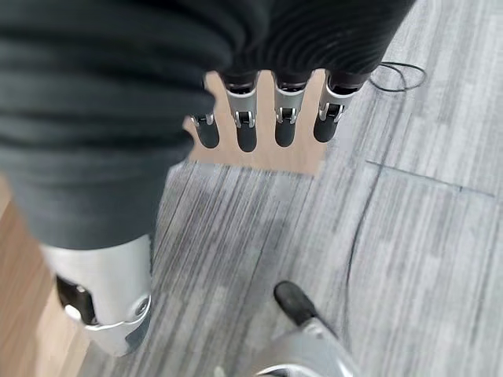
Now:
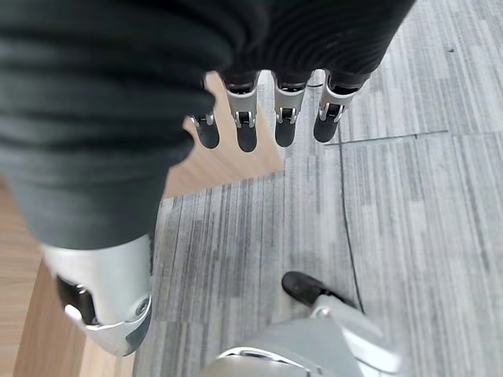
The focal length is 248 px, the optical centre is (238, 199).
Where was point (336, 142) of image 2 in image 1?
[378, 162]
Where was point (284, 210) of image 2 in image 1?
[300, 216]
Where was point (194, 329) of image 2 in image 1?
[171, 302]
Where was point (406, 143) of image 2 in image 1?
[449, 192]
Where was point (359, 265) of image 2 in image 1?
[355, 298]
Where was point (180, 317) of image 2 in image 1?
[160, 286]
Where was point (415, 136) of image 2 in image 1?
[460, 188]
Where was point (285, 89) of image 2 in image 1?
on the gripper
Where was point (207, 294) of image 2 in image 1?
[193, 273]
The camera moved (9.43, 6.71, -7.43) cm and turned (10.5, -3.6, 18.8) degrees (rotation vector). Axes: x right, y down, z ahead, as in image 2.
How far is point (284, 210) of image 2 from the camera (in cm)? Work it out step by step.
Match in image 1: (300, 216)
Lens distortion: small
With the camera's turn undone = (300, 216) rotated by (-10.5, 3.6, -18.8) degrees = (328, 238)
Parallax in x = 328 - 284 = 44 px
Pixels from centre = 328 - 238 = 90 px
Depth = (focal length * move right - pixels from centre * move ahead) / parallax = (248 * 9.43 - 90 * (-7.43)) / 44 = (2338.64 - (-668.7)) / 44 = 3007.34 / 44 = 68.3 cm
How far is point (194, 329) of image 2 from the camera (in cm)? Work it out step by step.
Match in image 1: (171, 302)
Lens distortion: small
With the camera's turn undone = (171, 302) rotated by (-10.5, 3.6, -18.8) degrees = (229, 374)
Parallax in y = 374 - 329 = 45 px
Pixels from centre = 374 - 199 = 175 px
Depth = (focal length * move down - pixels from centre * move ahead) / parallax = (248 * 6.71 - 175 * (-7.43)) / 45 = (1664.08 - (-1300.25)) / 45 = 2964.33 / 45 = 65.9 cm
